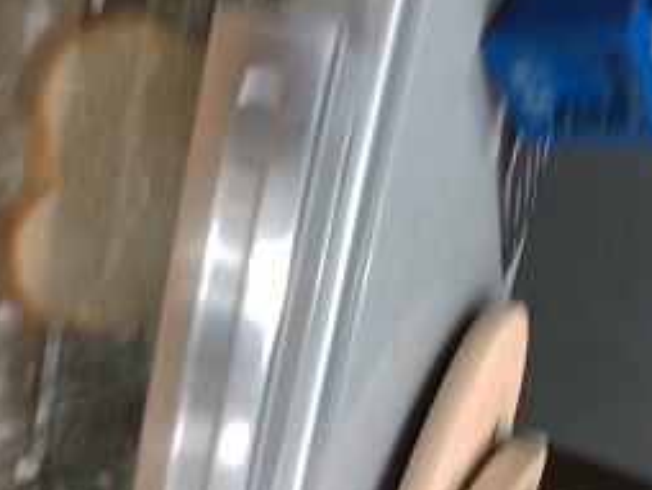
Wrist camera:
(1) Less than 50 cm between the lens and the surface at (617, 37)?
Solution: yes
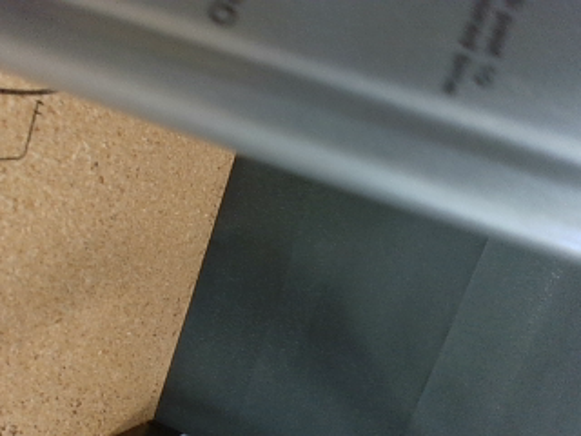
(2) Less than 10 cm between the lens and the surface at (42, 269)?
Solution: no
